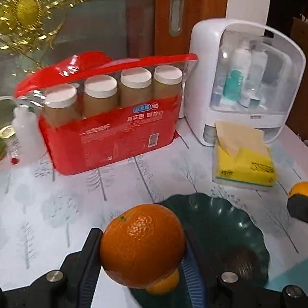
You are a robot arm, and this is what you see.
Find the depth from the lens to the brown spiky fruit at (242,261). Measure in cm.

27.9 cm

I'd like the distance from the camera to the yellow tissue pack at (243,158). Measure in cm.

40.7 cm

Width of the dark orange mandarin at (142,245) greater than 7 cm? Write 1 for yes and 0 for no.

0

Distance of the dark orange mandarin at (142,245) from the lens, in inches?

3.8 in

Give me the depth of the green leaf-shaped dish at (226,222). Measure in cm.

37.3 cm

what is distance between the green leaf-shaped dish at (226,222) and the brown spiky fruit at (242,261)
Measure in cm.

10.3 cm

